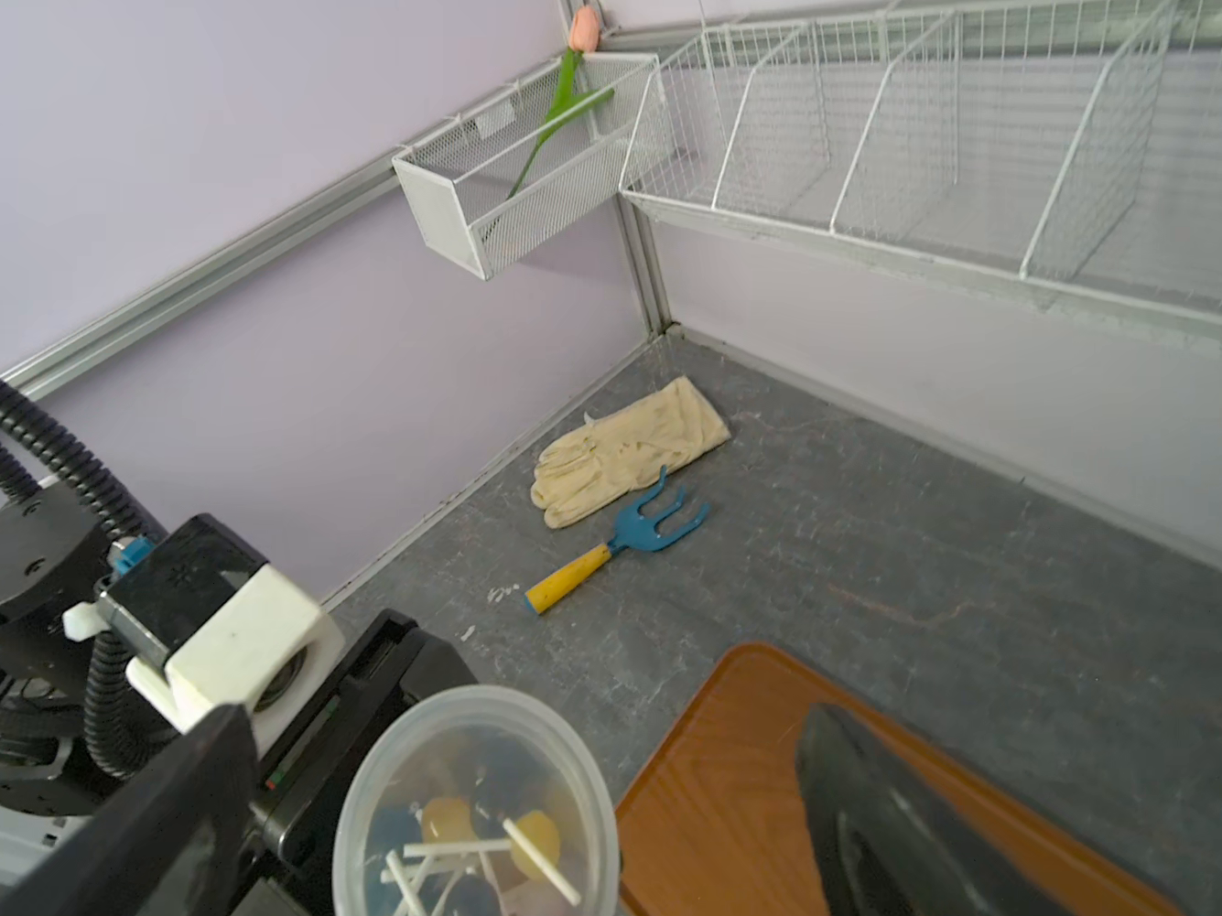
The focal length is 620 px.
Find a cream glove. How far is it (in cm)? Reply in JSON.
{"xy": [611, 458], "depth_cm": 76.5}
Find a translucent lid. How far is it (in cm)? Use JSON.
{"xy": [416, 796], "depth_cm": 13.1}
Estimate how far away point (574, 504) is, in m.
0.736
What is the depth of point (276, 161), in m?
0.623
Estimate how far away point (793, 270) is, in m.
0.707
